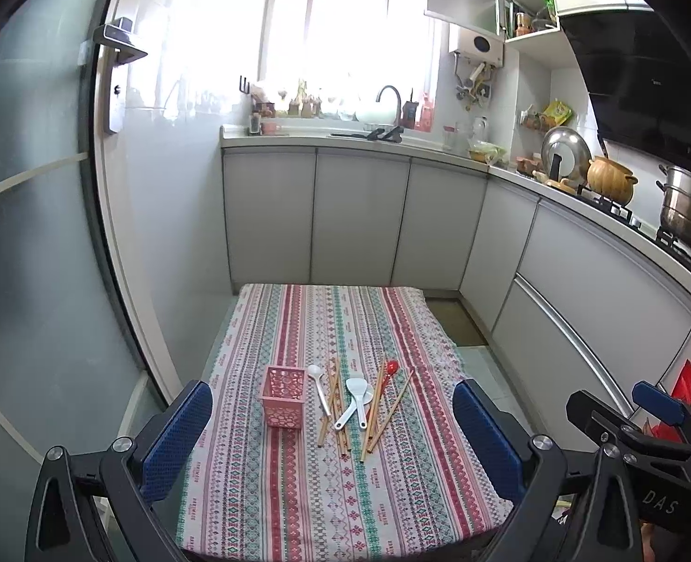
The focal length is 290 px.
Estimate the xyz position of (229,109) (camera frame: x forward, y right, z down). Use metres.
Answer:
(1.047, -0.510, -0.783)

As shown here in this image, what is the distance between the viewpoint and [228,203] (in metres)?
1.18

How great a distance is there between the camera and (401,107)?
1425mm

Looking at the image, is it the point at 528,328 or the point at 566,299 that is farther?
the point at 528,328

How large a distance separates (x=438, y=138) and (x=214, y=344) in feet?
5.70

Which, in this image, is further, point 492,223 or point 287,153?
point 492,223

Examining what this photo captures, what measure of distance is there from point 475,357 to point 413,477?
898mm

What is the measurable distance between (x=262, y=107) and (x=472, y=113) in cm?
131.9

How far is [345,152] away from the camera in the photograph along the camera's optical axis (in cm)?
112.4

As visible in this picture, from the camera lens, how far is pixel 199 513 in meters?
0.30

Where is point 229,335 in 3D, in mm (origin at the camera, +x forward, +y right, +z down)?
(697, -305, 140)

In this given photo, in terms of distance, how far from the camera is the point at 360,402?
556 mm

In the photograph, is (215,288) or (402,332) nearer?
(402,332)

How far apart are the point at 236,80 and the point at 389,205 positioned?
967 millimetres

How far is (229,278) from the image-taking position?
133.8 centimetres

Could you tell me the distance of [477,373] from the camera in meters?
1.09

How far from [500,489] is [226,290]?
1391 mm

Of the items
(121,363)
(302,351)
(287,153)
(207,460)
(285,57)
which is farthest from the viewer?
(285,57)

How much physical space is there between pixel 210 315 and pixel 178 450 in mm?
1118

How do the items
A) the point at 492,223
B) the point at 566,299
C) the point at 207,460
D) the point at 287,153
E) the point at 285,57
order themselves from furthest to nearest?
the point at 285,57 → the point at 492,223 → the point at 287,153 → the point at 566,299 → the point at 207,460

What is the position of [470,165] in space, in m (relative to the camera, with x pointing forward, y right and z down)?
(1.170, 0.582, -0.542)

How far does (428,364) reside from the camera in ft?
2.21

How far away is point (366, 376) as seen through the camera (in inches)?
24.90
